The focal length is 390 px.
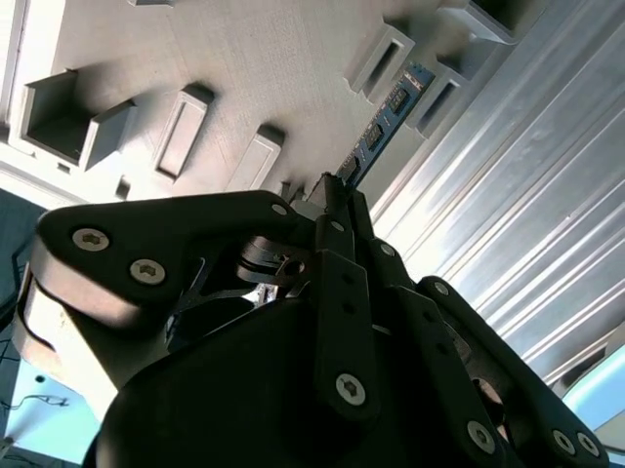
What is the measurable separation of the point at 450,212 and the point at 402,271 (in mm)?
159

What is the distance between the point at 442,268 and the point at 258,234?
0.216 meters

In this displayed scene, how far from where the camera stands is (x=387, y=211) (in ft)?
0.873

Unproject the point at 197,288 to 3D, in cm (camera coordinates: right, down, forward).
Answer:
(-2.9, 1.5, 9.9)

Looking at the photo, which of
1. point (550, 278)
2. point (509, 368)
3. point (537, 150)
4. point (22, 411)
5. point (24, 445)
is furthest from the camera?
point (24, 445)

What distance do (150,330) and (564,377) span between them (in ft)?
1.243

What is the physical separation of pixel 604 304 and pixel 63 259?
367 millimetres

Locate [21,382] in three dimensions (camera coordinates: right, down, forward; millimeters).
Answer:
(-1183, 621, 1563)

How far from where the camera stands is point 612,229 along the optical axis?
0.268m

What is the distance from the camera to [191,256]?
0.301 ft

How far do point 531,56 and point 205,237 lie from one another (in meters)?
0.212

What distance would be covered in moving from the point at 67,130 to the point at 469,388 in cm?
24.2

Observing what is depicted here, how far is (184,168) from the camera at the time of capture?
249 millimetres

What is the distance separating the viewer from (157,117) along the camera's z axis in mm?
232

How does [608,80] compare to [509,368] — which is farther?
[608,80]

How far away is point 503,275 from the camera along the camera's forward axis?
11.50 inches

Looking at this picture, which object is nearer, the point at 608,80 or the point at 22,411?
the point at 608,80

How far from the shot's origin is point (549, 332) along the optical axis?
32.2cm

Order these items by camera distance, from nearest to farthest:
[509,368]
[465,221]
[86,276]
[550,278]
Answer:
[86,276]
[509,368]
[465,221]
[550,278]

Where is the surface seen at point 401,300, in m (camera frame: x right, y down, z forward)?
(0.023, 0.018, 0.099)

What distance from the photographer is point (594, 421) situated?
320 mm

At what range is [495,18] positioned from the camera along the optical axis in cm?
18.6

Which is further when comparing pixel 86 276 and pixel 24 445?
pixel 24 445
